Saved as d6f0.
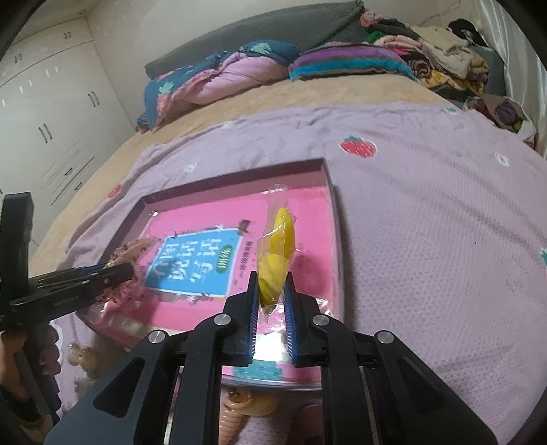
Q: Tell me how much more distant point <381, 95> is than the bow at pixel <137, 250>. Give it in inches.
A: 11.8 inches behind.
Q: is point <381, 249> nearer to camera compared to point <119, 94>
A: yes
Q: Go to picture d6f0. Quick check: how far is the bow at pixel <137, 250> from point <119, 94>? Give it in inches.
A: I'd say 118.7 inches.
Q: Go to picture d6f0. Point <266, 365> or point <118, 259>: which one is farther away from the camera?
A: Point <118, 259> is the more distant one.
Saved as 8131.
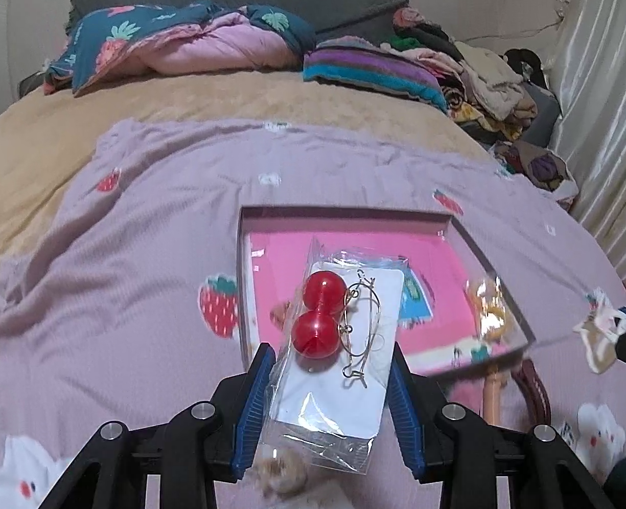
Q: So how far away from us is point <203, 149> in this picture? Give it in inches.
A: Looks like 20.0 inches.
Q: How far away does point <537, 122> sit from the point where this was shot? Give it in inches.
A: Somewhere near 58.2 inches.
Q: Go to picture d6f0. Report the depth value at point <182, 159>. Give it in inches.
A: Roughly 17.6 inches.
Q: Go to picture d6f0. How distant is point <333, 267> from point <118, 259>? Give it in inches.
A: It's about 8.6 inches.
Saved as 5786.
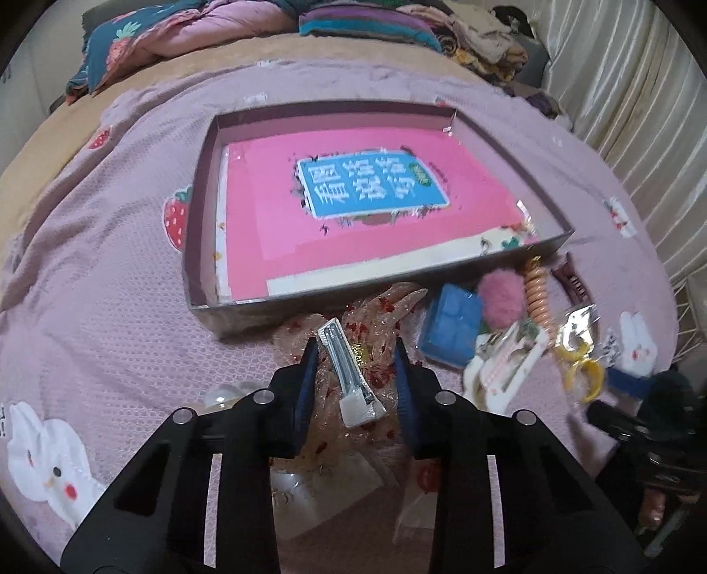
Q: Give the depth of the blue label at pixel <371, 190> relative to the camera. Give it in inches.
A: I'd say 8.7 inches.
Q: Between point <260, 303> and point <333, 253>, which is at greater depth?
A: Point <333, 253>, it's more distant.
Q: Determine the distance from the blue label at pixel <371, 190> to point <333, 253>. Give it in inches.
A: My estimate is 2.9 inches.
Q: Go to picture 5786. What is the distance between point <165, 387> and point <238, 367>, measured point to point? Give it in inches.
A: I get 1.9 inches.
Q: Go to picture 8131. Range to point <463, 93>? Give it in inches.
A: Its depth is about 57.8 inches.
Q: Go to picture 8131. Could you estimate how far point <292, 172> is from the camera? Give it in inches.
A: It's about 19.4 inches away.
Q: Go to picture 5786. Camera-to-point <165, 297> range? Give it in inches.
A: I'd estimate 6.0 inches.
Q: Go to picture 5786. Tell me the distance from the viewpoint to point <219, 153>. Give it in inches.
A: I'd estimate 9.0 inches.
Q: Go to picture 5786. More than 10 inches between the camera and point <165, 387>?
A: no
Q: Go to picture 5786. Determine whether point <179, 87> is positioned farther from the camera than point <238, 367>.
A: yes
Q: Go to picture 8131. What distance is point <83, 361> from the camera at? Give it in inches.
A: That's 8.7 inches.
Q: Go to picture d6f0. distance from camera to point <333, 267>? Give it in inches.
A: Roughly 6.8 inches from the viewpoint.
